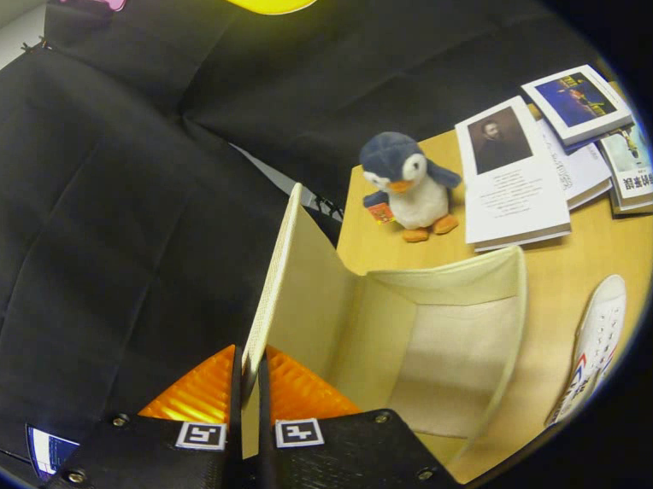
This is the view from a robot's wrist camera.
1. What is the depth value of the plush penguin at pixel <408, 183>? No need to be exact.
0.40 meters
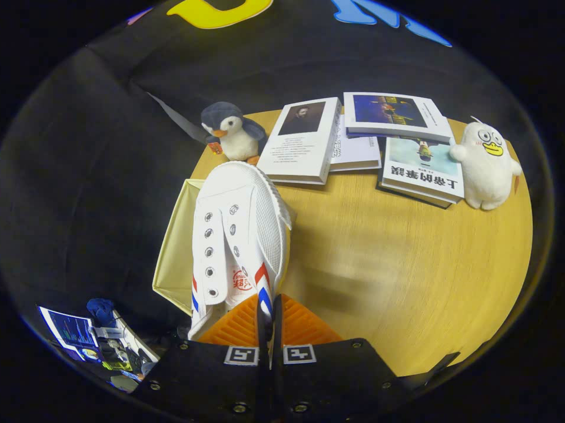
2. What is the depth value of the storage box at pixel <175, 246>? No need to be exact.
0.34 meters
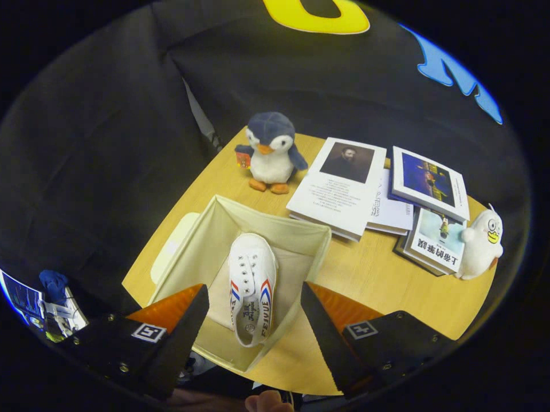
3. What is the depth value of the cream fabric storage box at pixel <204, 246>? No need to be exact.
0.30 meters
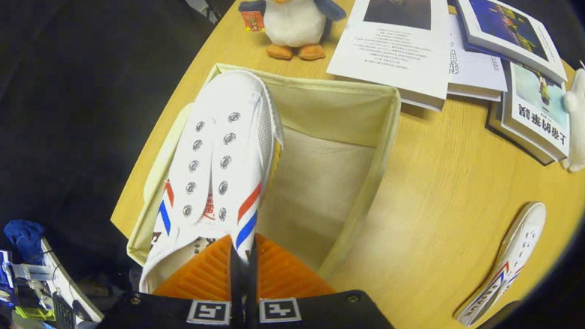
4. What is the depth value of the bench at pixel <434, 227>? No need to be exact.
0.30 meters
